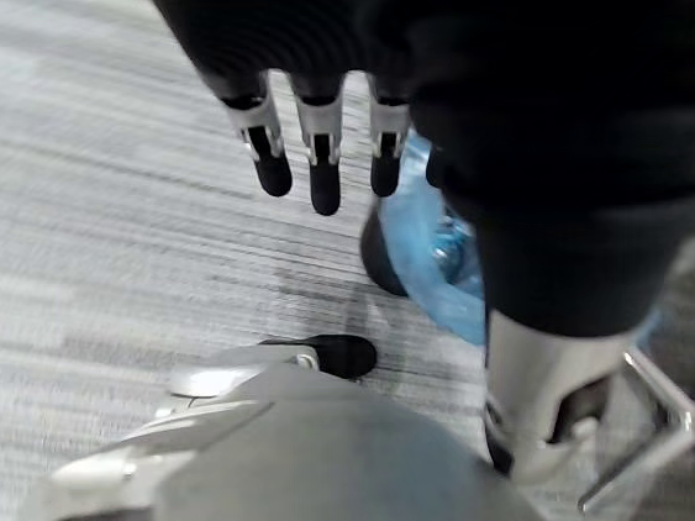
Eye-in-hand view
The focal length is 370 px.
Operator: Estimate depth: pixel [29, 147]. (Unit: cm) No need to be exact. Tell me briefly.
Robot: The range from the camera to pixel [29, 147] is 54 centimetres.
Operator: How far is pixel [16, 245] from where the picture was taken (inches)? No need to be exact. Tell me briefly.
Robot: Pixel [16, 245] has a depth from the camera of 20 inches.
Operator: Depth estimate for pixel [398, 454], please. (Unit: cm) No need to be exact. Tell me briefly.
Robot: The range from the camera to pixel [398, 454] is 6 centimetres.
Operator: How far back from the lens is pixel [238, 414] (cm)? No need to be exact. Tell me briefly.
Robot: The camera is separated from pixel [238, 414] by 10 centimetres.
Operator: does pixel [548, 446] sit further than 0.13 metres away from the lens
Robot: no
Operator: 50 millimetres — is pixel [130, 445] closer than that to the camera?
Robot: no
